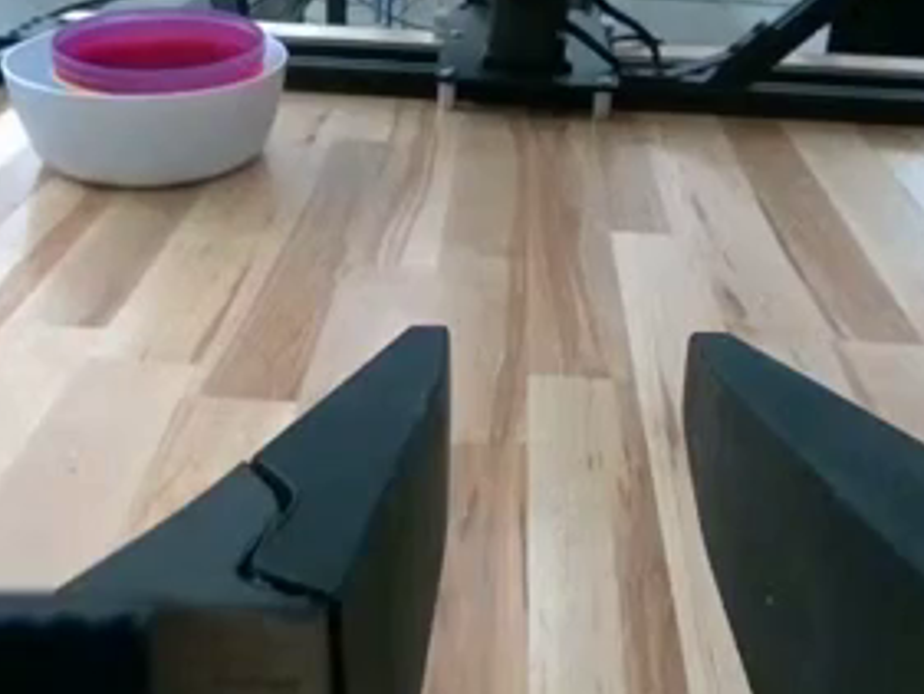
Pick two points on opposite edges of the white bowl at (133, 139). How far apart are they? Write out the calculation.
Real size: about 14.2 cm
Opposite edges: (14, 109), (273, 113)
Size in pixels = sqrt((273 - 14)^2 + (113 - 109)^2) = 259 px
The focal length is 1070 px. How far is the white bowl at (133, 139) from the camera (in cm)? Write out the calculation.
Depth = focal length * real size / size in pixels = 1070 * 14.2 / 259 = 58.7 cm
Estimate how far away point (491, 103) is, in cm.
75.4
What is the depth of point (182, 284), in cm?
49.2
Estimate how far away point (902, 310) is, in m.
0.50
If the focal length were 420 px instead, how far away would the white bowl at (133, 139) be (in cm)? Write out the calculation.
Depth = focal length * real size / size in pixels = 420 * 14.2 / 259 = 23.0 cm
